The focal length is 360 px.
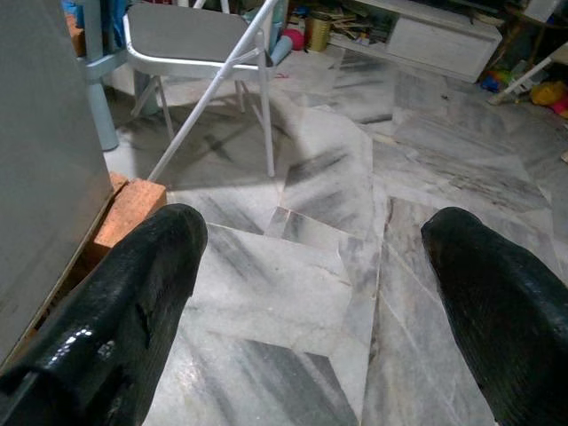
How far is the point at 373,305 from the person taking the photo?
37.97 inches

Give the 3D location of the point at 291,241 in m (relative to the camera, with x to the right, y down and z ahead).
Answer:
(0.024, 0.096, 1.056)

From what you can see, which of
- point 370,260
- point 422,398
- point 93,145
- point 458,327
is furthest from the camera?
point 370,260

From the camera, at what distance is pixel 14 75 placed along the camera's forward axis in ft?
1.50

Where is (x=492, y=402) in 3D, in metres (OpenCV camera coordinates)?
(0.043, 0.040, 0.073)

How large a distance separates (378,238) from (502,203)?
24.06 inches

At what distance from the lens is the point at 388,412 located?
80.0 cm

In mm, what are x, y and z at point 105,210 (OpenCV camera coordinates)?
(-382, 4, 771)

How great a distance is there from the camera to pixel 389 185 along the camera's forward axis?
1.31 metres

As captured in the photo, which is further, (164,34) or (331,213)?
(331,213)

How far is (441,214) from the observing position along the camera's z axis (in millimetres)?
99

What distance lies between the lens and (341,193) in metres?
1.23

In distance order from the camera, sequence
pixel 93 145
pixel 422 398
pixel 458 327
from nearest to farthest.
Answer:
1. pixel 458 327
2. pixel 93 145
3. pixel 422 398

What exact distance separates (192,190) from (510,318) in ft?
3.63

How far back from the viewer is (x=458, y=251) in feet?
0.28

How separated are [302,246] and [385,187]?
1.440ft

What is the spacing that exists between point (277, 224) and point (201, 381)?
47.9 centimetres

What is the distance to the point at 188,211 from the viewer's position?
92 millimetres

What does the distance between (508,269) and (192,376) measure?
825 millimetres

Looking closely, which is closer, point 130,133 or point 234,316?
point 234,316

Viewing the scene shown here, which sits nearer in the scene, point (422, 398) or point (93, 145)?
point (93, 145)

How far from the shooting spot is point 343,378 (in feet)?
2.73

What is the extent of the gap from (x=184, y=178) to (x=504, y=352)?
1.14m
